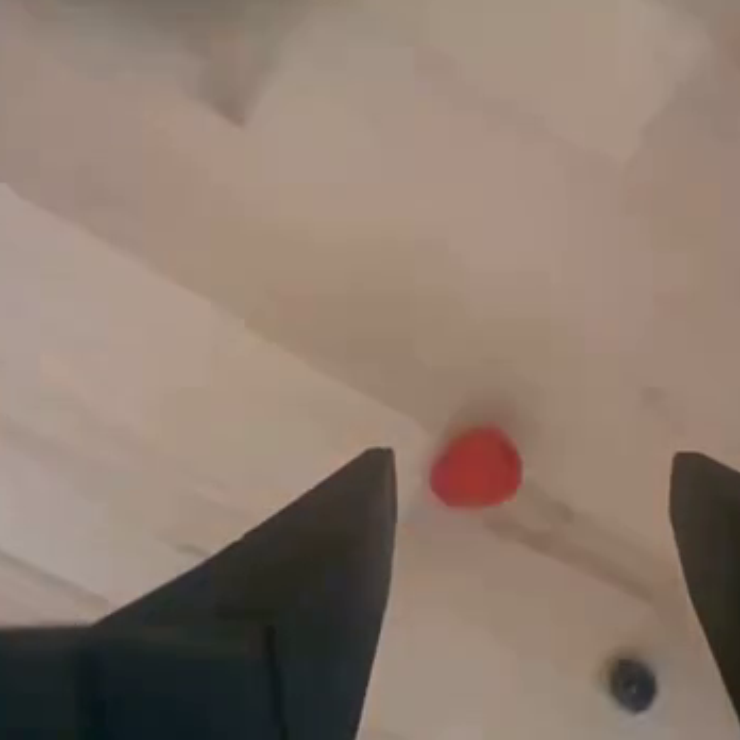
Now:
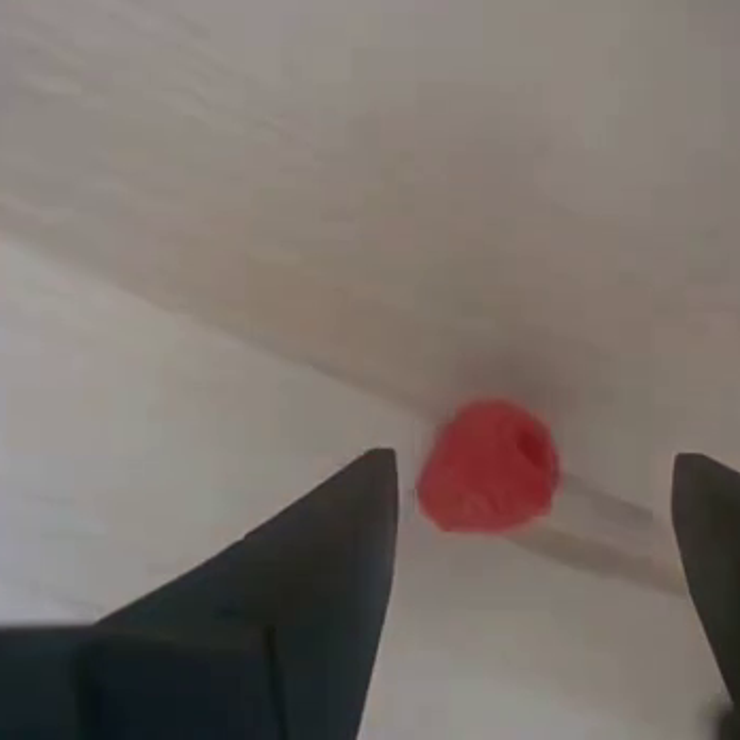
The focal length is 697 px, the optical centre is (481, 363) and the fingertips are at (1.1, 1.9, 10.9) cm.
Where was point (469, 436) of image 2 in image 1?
[469, 446]
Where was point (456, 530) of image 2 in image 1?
[453, 505]
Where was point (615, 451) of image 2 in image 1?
[559, 465]
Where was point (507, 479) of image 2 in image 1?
[490, 474]
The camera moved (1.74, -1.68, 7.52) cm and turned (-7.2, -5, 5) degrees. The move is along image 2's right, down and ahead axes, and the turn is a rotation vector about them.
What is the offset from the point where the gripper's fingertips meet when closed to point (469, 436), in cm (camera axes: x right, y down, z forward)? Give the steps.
Match in image 1: (469, 446)
Lens distortion: small
Without the rotation = (469, 446) rotated by (7.2, 5, -5) degrees = (533, 356)
Disparity in y = 356 - 436 = -80 px
Pixels from centre = 356 - 363 = -7 px
Depth = (focal length * move down - pixels from centre * move ahead) / disparity = (697 * (-1.68) - (-7) * 7.52) / (-80) = (-1170.96 - (-52.64)) / (-80) = -1118.32 / (-80) = 14.0 cm
Right of the camera = (x - centre x) * depth / focal length = (469 - 481) * 14.0 / 697 = -0.2 cm
Down from the camera = (y - centre y) * depth / focal length = (436 - 363) * 14.0 / 697 = 1.5 cm
Offset = (right, down, depth) - fingertips = (-0.2, 1.5, 14.0) - (1.1, 1.9, 10.9) = (-1.3, -0.4, 3.1) cm
Would the fingertips close on that exact spot? no
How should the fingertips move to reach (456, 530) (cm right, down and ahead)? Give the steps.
Match in image 1: (453, 505)
Lens distortion: small
Without the rotation = (453, 505) rotated by (7.2, 5, -5) degrees = (522, 415)
Disparity in y = 415 - 530 = -115 px
Pixels from centre = 415 - 363 = 52 px
Depth = (focal length * move down - pixels from centre * move ahead) / disparity = (697 * (-1.68) - 52 * 7.52) / (-115) = (-1170.96 - 391.04) / (-115) = -1562 / (-115) = 13.6 cm
Right of the camera = (x - centre x) * depth / focal length = (456 - 481) * 13.6 / 697 = -0.5 cm
Down from the camera = (y - centre y) * depth / focal length = (530 - 363) * 13.6 / 697 = 3.3 cm
Offset = (right, down, depth) - fingertips = (-0.5, 3.3, 13.6) - (1.1, 1.9, 10.9) = (-1.6, 1.4, 2.7) cm
Would the fingertips close on that exact spot? no
